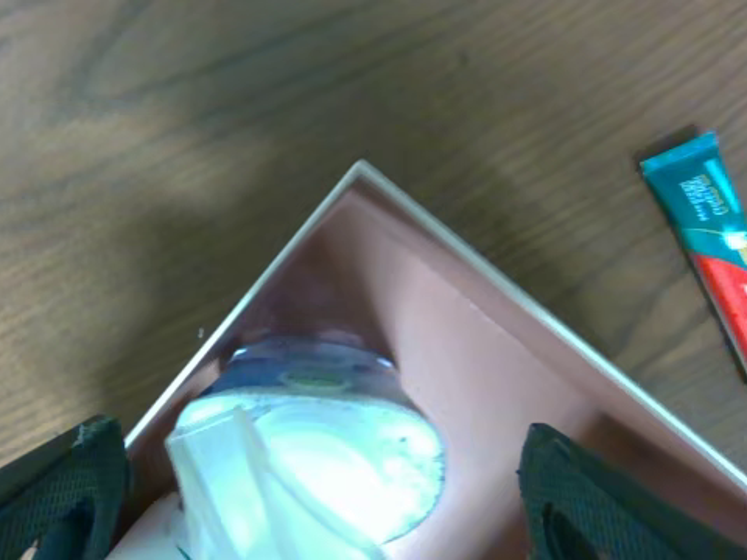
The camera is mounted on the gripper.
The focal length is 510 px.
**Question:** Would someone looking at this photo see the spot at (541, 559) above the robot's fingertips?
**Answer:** No.

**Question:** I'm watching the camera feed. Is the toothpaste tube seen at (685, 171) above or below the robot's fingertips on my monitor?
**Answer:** Above.

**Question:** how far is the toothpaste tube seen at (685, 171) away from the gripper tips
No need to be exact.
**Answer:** 23 centimeters.

